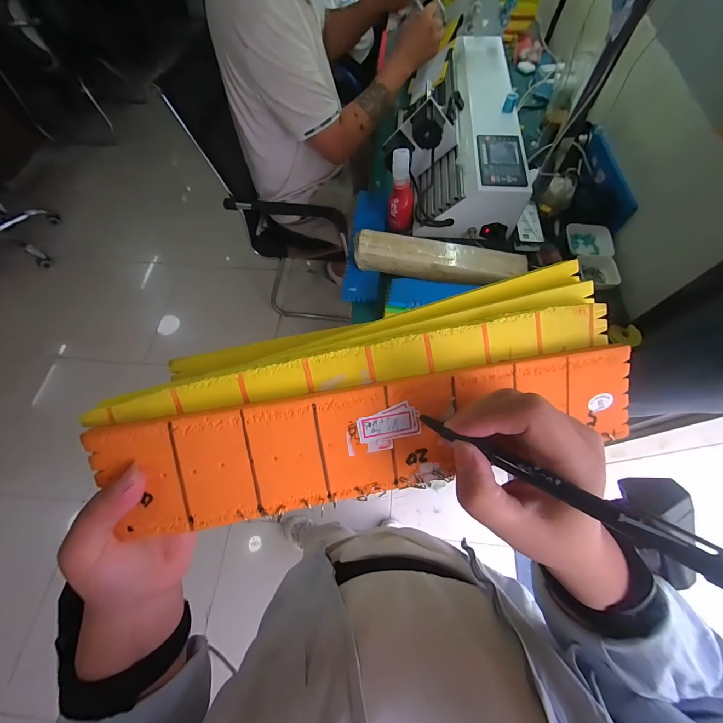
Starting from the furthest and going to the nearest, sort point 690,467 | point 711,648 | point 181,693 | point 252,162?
point 252,162, point 690,467, point 181,693, point 711,648

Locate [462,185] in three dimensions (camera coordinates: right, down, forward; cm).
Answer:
(22.3, -38.9, 69.3)

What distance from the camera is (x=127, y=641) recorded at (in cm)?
19.8

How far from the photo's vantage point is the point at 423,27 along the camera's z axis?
0.804 m

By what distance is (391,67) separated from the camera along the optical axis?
33.44 inches

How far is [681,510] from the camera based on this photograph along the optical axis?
19.7 centimetres

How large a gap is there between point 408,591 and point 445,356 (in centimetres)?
22.4

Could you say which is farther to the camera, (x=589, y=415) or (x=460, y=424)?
(x=589, y=415)

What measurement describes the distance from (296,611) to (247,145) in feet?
3.801

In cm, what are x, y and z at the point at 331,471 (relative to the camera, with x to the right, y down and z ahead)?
(-1.8, 6.8, 19.3)

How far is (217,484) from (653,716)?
290 millimetres

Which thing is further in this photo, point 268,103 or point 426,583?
point 268,103

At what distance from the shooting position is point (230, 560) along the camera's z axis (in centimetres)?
118.2

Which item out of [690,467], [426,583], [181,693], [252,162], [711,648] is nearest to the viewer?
[711,648]

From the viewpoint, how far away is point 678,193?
566 mm

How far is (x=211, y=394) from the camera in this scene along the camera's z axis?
19.0 cm

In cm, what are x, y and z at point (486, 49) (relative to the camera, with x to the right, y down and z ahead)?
(37.9, -94.5, 95.0)

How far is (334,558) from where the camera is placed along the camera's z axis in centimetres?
39.2

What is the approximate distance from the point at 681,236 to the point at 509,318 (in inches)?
24.57

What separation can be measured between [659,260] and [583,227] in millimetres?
242

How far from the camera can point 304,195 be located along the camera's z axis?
1023 mm

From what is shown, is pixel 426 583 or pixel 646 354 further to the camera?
pixel 646 354

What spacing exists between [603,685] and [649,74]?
4.106 ft
